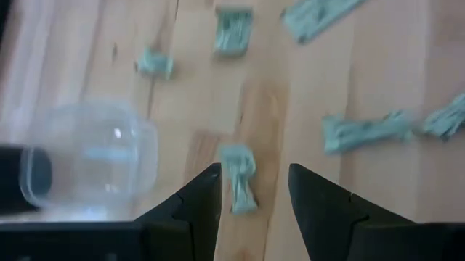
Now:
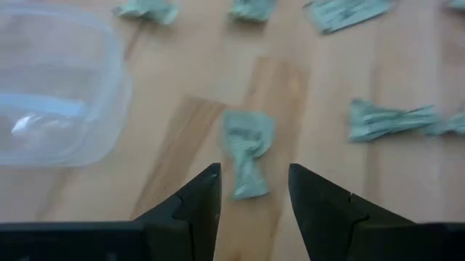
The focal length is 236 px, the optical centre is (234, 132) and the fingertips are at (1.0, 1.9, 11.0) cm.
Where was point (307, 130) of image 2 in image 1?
[288, 147]
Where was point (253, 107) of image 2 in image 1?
[242, 133]
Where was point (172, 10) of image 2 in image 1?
[169, 62]
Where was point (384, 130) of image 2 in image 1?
[354, 141]
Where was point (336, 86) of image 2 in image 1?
[311, 100]
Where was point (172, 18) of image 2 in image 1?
[170, 68]
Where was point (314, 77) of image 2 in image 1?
[292, 93]
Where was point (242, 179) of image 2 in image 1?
[237, 198]
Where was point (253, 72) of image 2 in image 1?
[240, 101]
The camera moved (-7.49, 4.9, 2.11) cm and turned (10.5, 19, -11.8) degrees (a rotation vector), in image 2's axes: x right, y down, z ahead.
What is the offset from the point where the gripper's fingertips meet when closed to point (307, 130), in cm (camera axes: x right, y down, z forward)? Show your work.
Same point in image 1: (288, 147)
Lens distortion: small
With the camera's turn undone = (288, 147) rotated by (-10.5, -19, 11.8) degrees = (201, 194)
Shift in x = 201 - 307 = -106 px
Pixels from centre = 201 - 234 = -33 px
Depth = (focal length × move right - pixels from centre × move ahead) / shift = (236 × (-7.49) - (-33) × 2.11) / (-106) = (-1767.64 - (-69.63)) / (-106) = -1698.01 / (-106) = 16.0 cm
Right of the camera = (x - centre x) × depth / focal length = (307 - 234) × 16.0 / 236 = 4.9 cm
Down from the camera = (y - centre y) × depth / focal length = (130 - 132) × 16.0 / 236 = -0.1 cm
From the fingertips = (right, down, depth) - fingertips = (4.9, -0.1, 16.0) - (1.0, 1.9, 11.0) = (3.9, -2.0, 5.0) cm
Would the fingertips close on that exact spot? no
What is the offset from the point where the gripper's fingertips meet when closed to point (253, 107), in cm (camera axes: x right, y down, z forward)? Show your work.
Same point in image 1: (242, 133)
Lens distortion: small
With the camera's turn undone = (242, 133) rotated by (-10.5, -19, 11.8) degrees = (156, 171)
Shift in x = 156 - 253 = -97 px
Pixels from centre = 156 - 234 = -78 px
Depth = (focal length × move right - pixels from centre × move ahead) / shift = (236 × (-7.49) - (-78) × 2.11) / (-97) = (-1767.64 - (-164.58)) / (-97) = -1603.06 / (-97) = 16.5 cm
Right of the camera = (x - centre x) × depth / focal length = (253 - 234) × 16.5 / 236 = 1.3 cm
Down from the camera = (y - centre y) × depth / focal length = (107 - 132) × 16.5 / 236 = -1.7 cm
From the fingertips = (right, down, depth) - fingertips = (1.3, -1.7, 16.5) - (1.0, 1.9, 11.0) = (0.3, -3.6, 5.5) cm
Would the fingertips close on that exact spot? no
